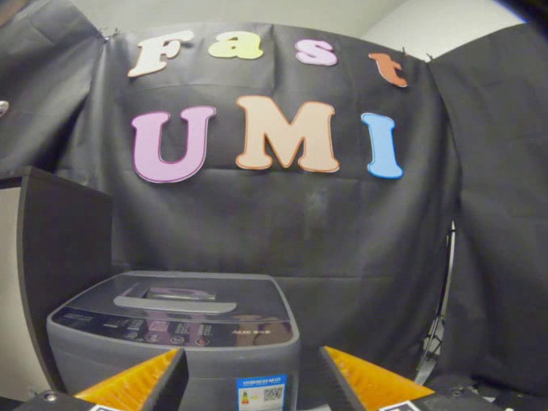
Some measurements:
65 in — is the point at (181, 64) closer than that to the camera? Yes.
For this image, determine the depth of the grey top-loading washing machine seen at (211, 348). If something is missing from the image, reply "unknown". 10.9 in from the camera.
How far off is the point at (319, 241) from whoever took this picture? 32.0 in.
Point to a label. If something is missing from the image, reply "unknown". (259, 407)
